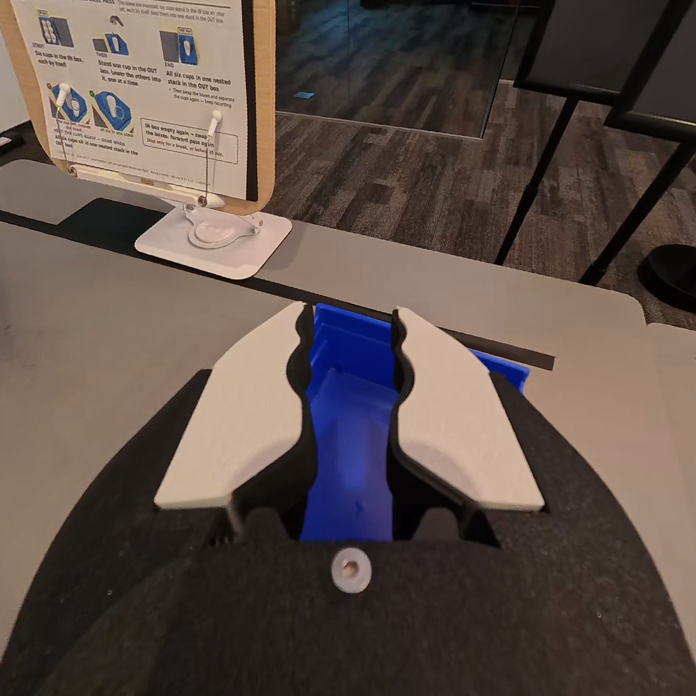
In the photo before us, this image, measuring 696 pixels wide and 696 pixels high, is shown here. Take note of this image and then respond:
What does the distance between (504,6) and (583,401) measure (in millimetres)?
6281

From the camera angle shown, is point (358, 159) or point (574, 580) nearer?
point (574, 580)

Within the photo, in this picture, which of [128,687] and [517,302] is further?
[517,302]

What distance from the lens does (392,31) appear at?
4.125m

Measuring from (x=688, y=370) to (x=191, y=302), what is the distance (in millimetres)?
698

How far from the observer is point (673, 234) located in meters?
1.681

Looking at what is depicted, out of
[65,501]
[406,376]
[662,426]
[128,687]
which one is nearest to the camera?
[128,687]

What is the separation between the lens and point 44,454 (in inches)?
14.35

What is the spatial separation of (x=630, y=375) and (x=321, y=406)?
383mm

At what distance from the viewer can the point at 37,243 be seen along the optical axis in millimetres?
563

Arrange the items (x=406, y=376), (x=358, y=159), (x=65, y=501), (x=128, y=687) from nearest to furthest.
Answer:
(x=128, y=687)
(x=406, y=376)
(x=65, y=501)
(x=358, y=159)

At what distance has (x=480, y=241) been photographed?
166.9 centimetres

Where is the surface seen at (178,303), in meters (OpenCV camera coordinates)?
(-0.242, -0.065, 0.484)

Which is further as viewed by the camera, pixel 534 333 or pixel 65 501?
pixel 534 333

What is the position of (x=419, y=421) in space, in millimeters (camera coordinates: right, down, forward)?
(17, 17, 78)

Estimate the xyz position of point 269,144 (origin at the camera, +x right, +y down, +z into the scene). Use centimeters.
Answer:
(-8.2, -21.8, 35.2)

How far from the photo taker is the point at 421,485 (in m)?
0.068

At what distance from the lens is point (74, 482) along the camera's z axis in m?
0.349

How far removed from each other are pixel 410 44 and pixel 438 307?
4.852 meters

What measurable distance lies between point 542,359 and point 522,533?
0.431 meters

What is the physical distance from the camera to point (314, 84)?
9.986 feet

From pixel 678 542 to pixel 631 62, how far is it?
0.807m

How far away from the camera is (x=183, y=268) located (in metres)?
0.529
